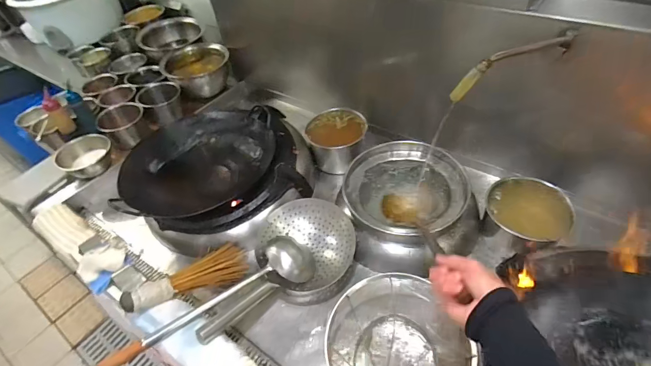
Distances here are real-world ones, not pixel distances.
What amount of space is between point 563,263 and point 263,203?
70.9 centimetres

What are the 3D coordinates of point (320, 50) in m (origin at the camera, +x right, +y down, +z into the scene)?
(-0.020, -0.569, 1.576)

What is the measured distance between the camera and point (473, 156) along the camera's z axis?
1163 mm

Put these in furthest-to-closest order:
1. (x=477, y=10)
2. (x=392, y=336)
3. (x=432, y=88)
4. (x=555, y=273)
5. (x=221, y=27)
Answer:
(x=221, y=27) → (x=432, y=88) → (x=477, y=10) → (x=392, y=336) → (x=555, y=273)

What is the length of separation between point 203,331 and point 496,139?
0.968 meters

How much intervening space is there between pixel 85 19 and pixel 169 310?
1.594 meters

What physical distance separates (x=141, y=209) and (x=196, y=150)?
261mm

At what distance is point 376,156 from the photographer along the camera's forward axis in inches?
41.35

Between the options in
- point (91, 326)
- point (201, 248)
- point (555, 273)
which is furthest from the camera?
point (91, 326)

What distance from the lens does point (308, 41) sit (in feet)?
5.172

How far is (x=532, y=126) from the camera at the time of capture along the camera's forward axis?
1068 millimetres

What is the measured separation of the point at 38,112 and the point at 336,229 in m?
1.242

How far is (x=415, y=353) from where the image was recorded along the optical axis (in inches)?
31.81

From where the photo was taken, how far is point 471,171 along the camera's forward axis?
1.116 m

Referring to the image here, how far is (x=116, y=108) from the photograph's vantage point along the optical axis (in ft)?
4.283

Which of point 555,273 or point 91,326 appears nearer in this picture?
point 555,273

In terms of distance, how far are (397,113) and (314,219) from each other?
654mm

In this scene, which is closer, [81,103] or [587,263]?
[587,263]

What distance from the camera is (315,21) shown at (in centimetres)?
153.1

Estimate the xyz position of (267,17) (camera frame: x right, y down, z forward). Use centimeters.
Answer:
(-24.0, -68.6, 152.0)

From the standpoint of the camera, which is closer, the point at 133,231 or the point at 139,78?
the point at 133,231

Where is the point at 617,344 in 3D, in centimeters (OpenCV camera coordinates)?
(55.4, 30.7, 69.5)

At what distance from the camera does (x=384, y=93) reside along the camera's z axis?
148.6 cm
